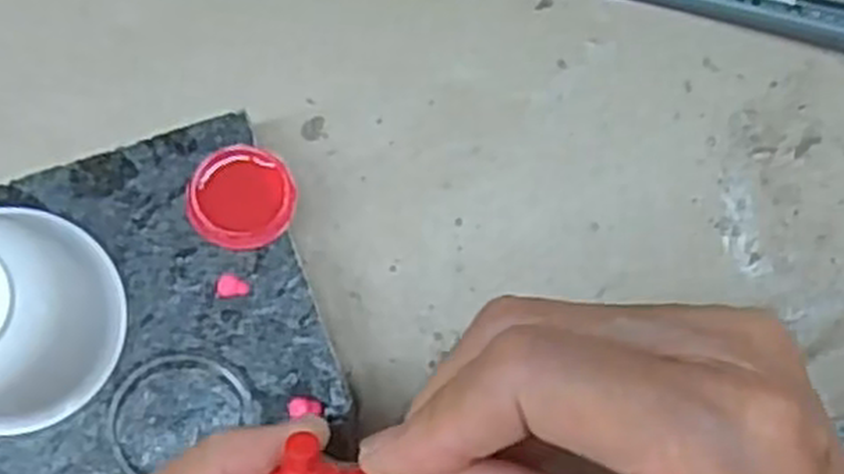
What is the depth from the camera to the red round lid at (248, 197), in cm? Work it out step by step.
Edges: (186, 197), (297, 197)
Actual span across the line of sight: about 3.0 cm
Span in pixels = 297 - 186 = 111 px
Focal length: about 930 px
Depth = focal length * actual span / span in pixels = 930 * 3.0 / 111 = 25.1 cm
